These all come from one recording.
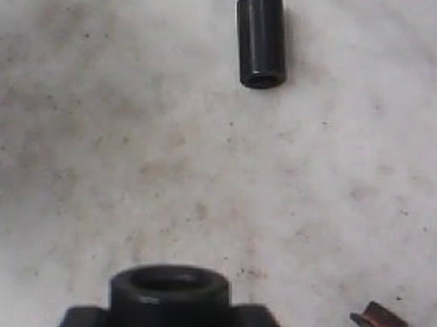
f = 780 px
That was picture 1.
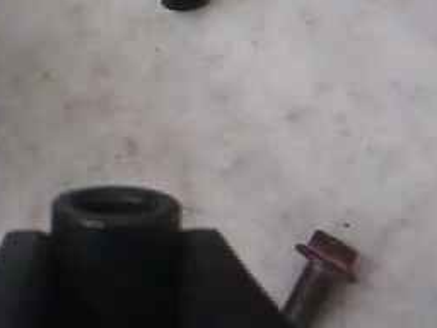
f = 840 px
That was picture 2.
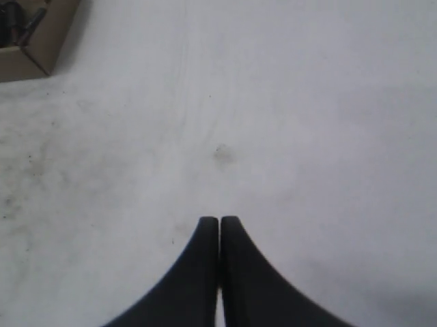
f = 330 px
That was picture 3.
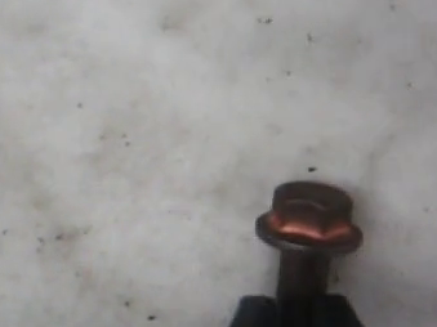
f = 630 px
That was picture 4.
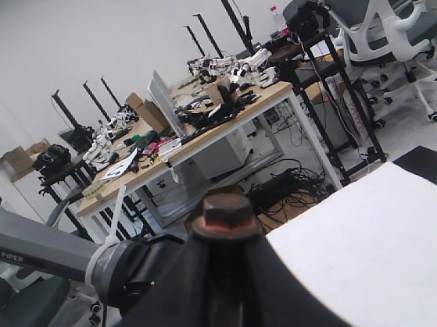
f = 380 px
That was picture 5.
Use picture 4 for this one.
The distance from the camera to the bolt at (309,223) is 11.3 cm.
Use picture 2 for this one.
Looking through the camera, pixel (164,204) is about 11.7 cm away.
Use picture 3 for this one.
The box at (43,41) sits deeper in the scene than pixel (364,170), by 10.2 cm.
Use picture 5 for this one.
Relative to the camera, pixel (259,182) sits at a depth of 294.0 cm.
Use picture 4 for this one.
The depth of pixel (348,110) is 12.0 cm.
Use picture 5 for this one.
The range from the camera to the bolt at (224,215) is 10.4 cm.
